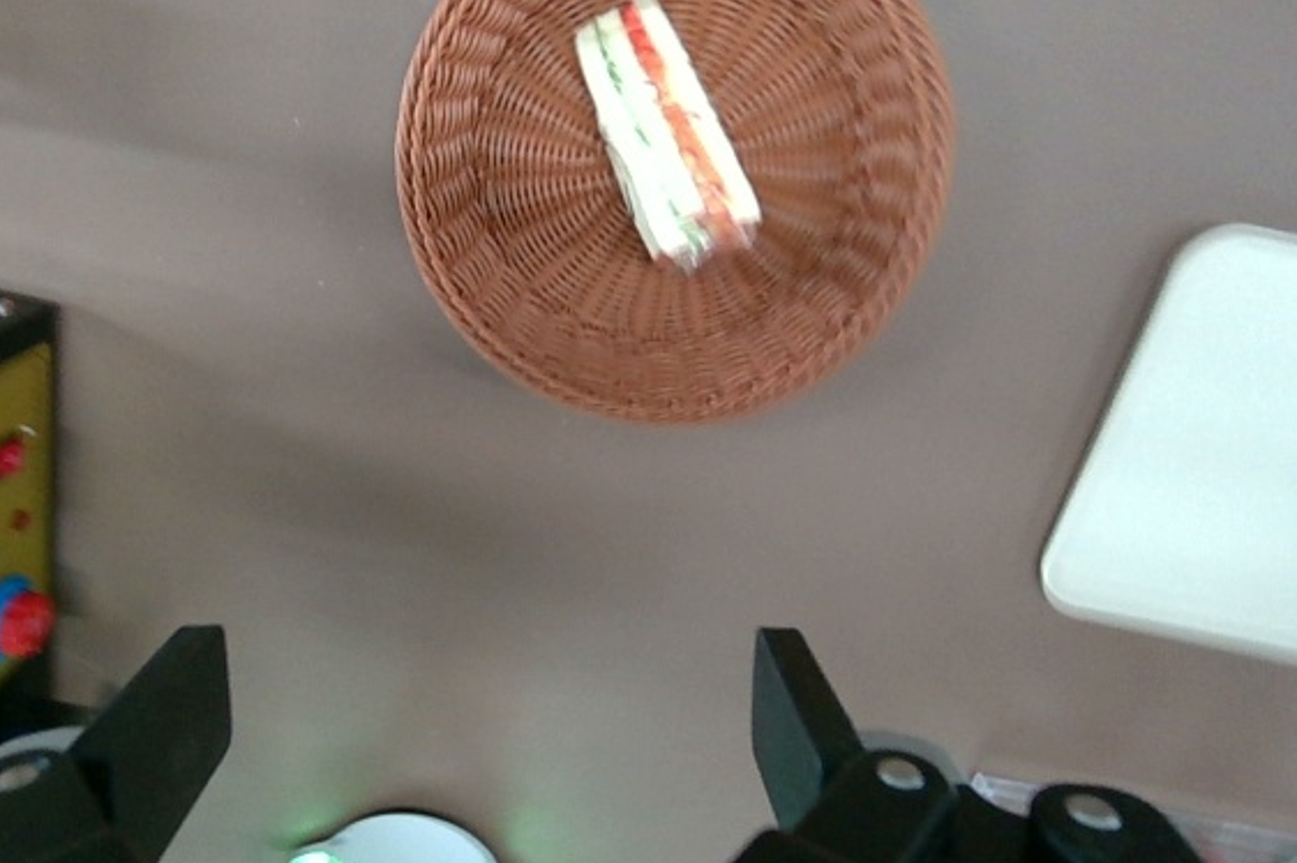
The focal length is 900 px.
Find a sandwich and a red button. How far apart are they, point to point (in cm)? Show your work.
Sandwich: at (665, 134), depth ~ 43.1 cm
Red button: at (26, 624), depth ~ 58.9 cm
Offset across the image ~ 49.5 cm
Depth offset = 58.9 - 43.1 = 15.8 cm
Total distance = sqrt(offset across the image**2 + depth offset**2) = sqrt(49.5**2 + 15.8**2) = 52.0 cm
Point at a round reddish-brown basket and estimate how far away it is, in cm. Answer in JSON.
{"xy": [490, 229], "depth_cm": 53.5}
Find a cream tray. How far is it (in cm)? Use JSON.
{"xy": [1194, 458], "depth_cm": 56.4}
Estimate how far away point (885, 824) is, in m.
0.095
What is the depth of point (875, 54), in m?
0.469
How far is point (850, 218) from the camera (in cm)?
51.1
